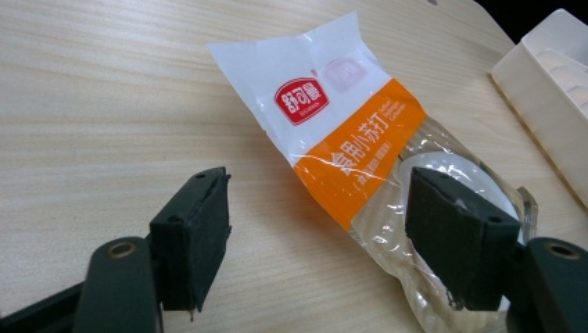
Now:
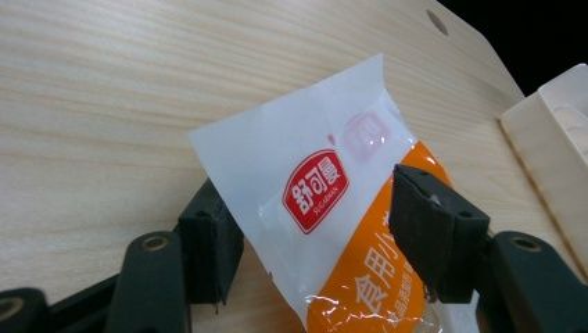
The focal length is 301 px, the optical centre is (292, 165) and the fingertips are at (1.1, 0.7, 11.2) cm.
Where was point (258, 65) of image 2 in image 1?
[256, 30]
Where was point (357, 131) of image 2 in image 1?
[336, 69]
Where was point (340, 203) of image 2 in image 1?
[321, 110]
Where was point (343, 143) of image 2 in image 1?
[324, 76]
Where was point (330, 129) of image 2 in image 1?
[313, 66]
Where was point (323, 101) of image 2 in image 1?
[306, 47]
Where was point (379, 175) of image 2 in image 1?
[356, 100]
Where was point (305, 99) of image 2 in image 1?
[291, 43]
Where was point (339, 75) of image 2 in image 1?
[318, 29]
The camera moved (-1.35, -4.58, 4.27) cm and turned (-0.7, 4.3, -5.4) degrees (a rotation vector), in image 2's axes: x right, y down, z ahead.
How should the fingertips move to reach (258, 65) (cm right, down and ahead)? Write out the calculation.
Match in image 1: (256, 30)
Lens distortion: small
Without the rotation = (256, 30) rotated by (0.7, -4.3, 5.4) degrees = (246, 20)
Disparity in y = 20 - 65 = -45 px
Pixels from centre = 20 - 165 = -145 px
Depth = (focal length * move down - pixels from centre * move ahead) / disparity = (301 * (-4.58) - (-145) * 4.27) / (-45) = (-1378.58 - (-619.15)) / (-45) = -759.43 / (-45) = 16.9 cm
Right of the camera = (x - centre x) * depth / focal length = (258 - 292) * 16.9 / 301 = -1.9 cm
Down from the camera = (y - centre y) * depth / focal length = (65 - 165) * 16.9 / 301 = -5.6 cm
From the fingertips = (right, down, depth) - fingertips = (-1.9, -5.6, 16.9) - (1.1, 0.7, 11.2) = (-3.0, -6.3, 5.7) cm
Would closing now pinch that exact spot? no
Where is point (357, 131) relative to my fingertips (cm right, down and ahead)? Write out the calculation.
Match in image 1: (336, 69)
Lens distortion: small
Without the rotation = (336, 69) rotated by (0.7, -4.3, 5.4) degrees = (322, 69)
Disparity in y = 69 - 131 = -62 px
Pixels from centre = 69 - 165 = -96 px
Depth = (focal length * move down - pixels from centre * move ahead) / disparity = (301 * (-4.58) - (-96) * 4.27) / (-62) = (-1378.58 - (-409.92)) / (-62) = -968.66 / (-62) = 15.6 cm
Right of the camera = (x - centre x) * depth / focal length = (357 - 292) * 15.6 / 301 = 3.4 cm
Down from the camera = (y - centre y) * depth / focal length = (131 - 165) * 15.6 / 301 = -1.8 cm
From the fingertips = (right, down, depth) - fingertips = (3.4, -1.8, 15.6) - (1.1, 0.7, 11.2) = (2.3, -2.5, 4.4) cm
Would closing now pinch that exact spot? no
